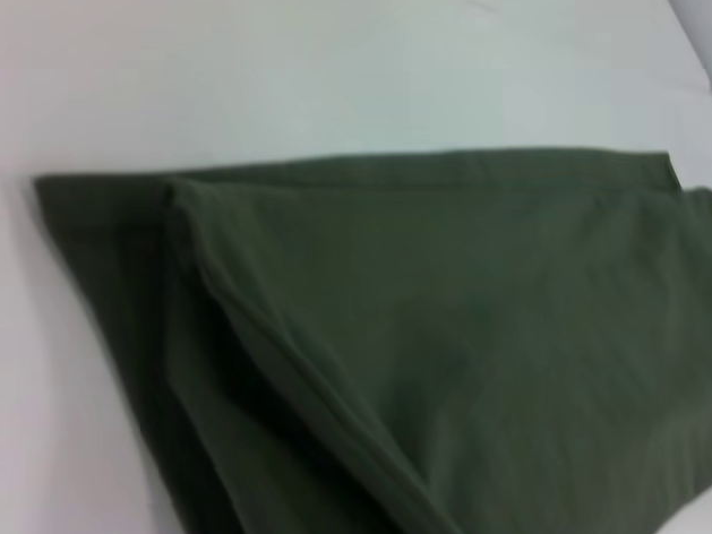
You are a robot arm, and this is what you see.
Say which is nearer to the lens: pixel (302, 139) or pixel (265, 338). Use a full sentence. Of the two, pixel (302, 139) and pixel (265, 338), the one nearest the camera is pixel (265, 338).
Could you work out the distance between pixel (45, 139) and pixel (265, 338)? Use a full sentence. The segment joining pixel (45, 139) and pixel (265, 338) has a length of 9.9 centimetres.
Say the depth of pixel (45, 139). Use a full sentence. The depth of pixel (45, 139) is 23.2 centimetres.
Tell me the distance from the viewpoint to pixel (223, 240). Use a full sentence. From the lens, pixel (223, 240) is about 25.1 centimetres away.
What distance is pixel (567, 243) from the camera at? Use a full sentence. Pixel (567, 243) appears at a camera distance of 42.5 centimetres.
